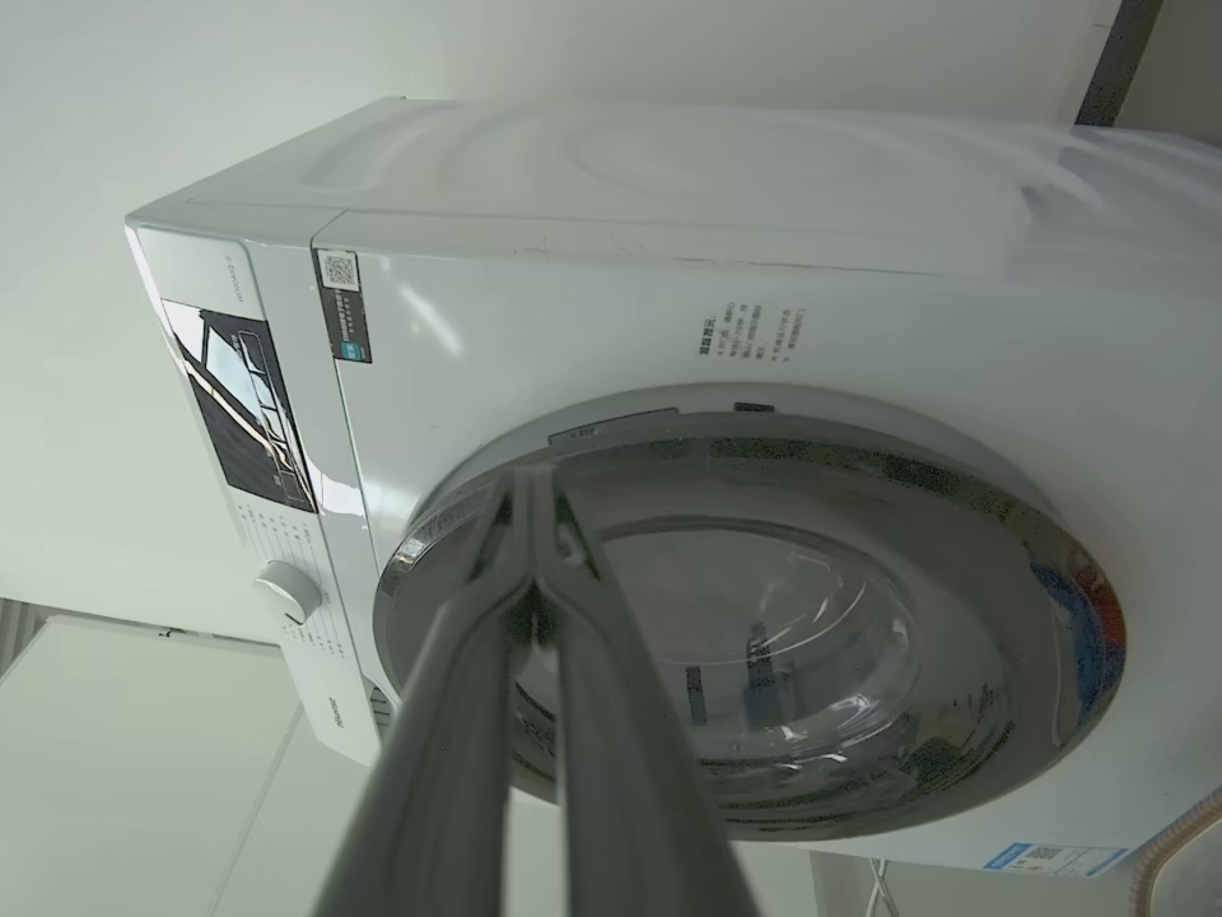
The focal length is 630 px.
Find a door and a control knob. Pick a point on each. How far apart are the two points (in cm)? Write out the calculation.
Door: at (1043, 587), depth ≈ 32.7 cm
Control knob: at (285, 594), depth ≈ 50.9 cm
Gap across the image ≈ 47.6 cm
Depth gap = 50.9 - 32.7 = 18.2 cm
Distance = sqrt(gap across the image^2 + depth gap^2) = sqrt(47.6^2 + 18.2^2) = 51.0 cm
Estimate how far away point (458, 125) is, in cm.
60.9
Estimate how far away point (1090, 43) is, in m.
0.678
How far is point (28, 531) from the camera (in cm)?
152.1
